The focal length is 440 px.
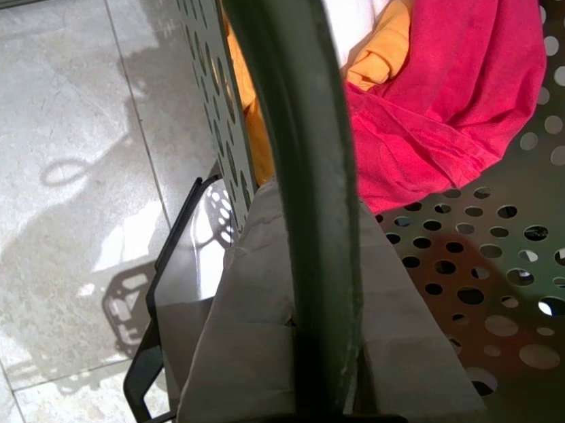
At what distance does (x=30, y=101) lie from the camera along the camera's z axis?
0.712 meters

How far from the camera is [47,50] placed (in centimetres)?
70.7

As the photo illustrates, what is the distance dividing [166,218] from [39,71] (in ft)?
1.033

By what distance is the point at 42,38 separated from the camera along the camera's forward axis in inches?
27.70

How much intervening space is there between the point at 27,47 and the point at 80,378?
576 mm

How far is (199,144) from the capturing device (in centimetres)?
76.3

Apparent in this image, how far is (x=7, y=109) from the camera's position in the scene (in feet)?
2.320

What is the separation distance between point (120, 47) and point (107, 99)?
0.287 feet

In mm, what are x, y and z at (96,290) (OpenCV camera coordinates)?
(-332, 141, 763)

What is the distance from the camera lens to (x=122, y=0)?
0.716 m

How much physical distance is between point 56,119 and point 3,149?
0.330 ft

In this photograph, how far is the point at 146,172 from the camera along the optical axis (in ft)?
2.474

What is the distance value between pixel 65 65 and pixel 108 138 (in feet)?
0.437

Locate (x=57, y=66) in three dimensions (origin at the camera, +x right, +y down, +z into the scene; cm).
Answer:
(-37.0, -23.8, 71.3)

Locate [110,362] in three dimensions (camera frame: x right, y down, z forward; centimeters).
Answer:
(-31.5, 27.5, 78.0)

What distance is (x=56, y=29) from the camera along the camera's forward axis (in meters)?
0.706

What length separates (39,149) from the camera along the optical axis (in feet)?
2.369

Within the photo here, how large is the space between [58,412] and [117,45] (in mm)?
659
